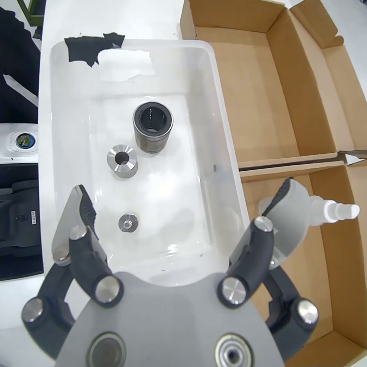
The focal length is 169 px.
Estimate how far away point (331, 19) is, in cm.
33.1
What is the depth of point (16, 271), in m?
0.413
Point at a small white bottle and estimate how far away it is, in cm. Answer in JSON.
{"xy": [331, 212], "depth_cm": 17.7}
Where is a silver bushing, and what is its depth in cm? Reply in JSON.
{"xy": [123, 160], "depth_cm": 22.9}
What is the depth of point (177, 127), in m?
0.293
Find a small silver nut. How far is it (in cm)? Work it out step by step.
Location: (129, 221)
Edge pixels: (118, 222), (138, 222)
Size in the image = 138 - 118 = 20 px
Real size ≈ 2.7 cm
Depth = focal length × real size / size in the image = 169 × 2.7 / 20 = 22.8 cm
